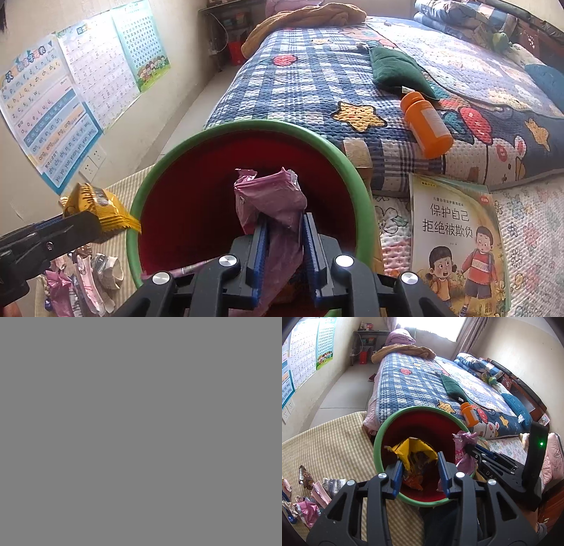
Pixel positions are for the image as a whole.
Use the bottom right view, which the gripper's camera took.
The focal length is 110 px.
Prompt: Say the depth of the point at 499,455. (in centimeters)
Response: 17.5 centimeters.

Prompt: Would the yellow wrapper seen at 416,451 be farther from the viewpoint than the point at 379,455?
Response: No.

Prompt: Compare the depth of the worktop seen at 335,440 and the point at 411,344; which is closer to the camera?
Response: The worktop seen at 335,440.

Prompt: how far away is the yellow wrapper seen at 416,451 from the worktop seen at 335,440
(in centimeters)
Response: 29.7 centimeters.

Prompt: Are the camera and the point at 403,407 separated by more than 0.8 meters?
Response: No.

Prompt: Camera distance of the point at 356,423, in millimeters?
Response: 319 millimeters.

